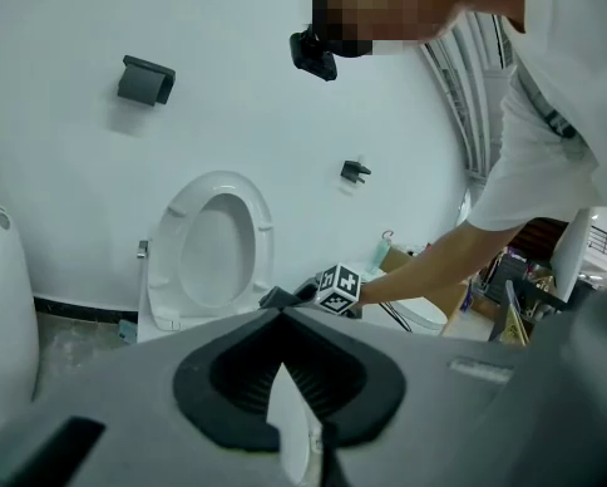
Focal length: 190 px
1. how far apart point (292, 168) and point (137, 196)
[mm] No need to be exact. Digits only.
693
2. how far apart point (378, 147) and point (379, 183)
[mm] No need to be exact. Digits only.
270
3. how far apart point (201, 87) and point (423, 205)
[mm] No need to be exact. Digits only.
2304
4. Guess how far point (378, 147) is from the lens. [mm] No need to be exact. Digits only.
1177
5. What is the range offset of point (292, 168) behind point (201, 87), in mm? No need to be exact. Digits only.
390
